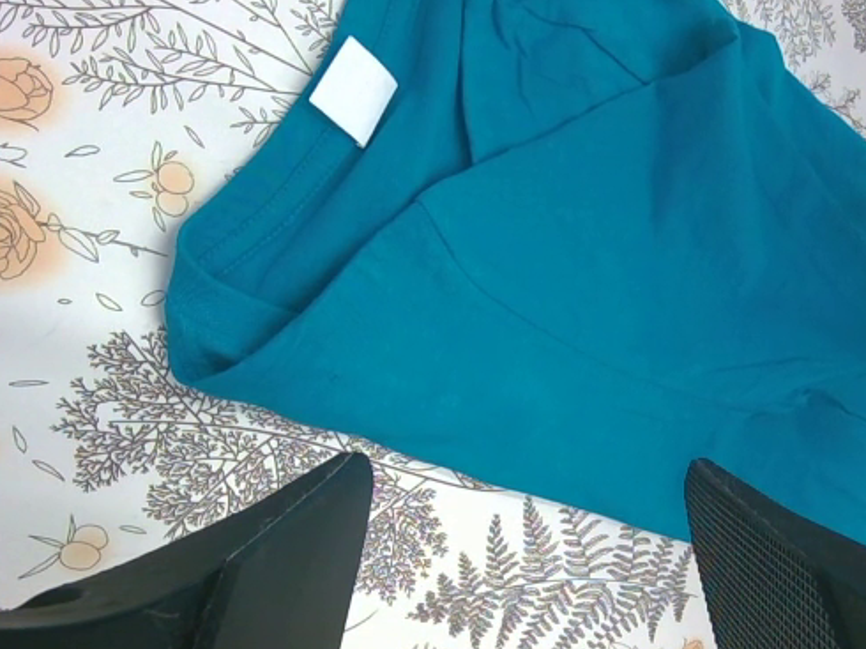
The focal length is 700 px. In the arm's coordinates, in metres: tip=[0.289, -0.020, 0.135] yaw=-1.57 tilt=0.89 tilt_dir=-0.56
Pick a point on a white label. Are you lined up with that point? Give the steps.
White label: at (356, 89)
Where the gripper would land if lowered straight down: (354, 398)
Error right in the image ~ 0.004 m
Error up in the image ~ 0.103 m
Image right, in the arm's axes = (cos(yaw), sin(yaw)) = (cos(-1.57), sin(-1.57)) = (0.001, -1.000)
Image up, in the arm's axes = (-sin(yaw), cos(yaw)) = (1.000, 0.001)
Move = error right * image right + error up * image up = 0.004 * (0.001, -1.000) + 0.103 * (1.000, 0.001) = (0.103, -0.004) m
Target = tip + move = (0.289, -0.020) + (0.103, -0.004) = (0.392, -0.024) m
Distance to move = sqrt(0.103**2 + (-0.004)**2) = 0.103 m
Lined up (within 0.02 m)? 0.103 >= 0.02, so no
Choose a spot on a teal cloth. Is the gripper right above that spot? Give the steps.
Teal cloth: at (607, 259)
Where the gripper would land if lowered straight down: (354, 398)
Error right in the image ~ 0.110 m
Error up in the image ~ 0.049 m
Image right, in the arm's axes = (cos(yaw), sin(yaw)) = (cos(-1.57), sin(-1.57)) = (0.001, -1.000)
Image up, in the arm's axes = (-sin(yaw), cos(yaw)) = (1.000, 0.001)
Move = error right * image right + error up * image up = 0.110 * (0.001, -1.000) + 0.049 * (1.000, 0.001) = (0.049, -0.110) m
Target = tip + move = (0.289, -0.020) + (0.049, -0.110) = (0.338, -0.130) m
Distance to move = sqrt(0.049**2 + (-0.110)**2) = 0.120 m
Lined up (within 0.02 m)? 0.120 >= 0.02, so no
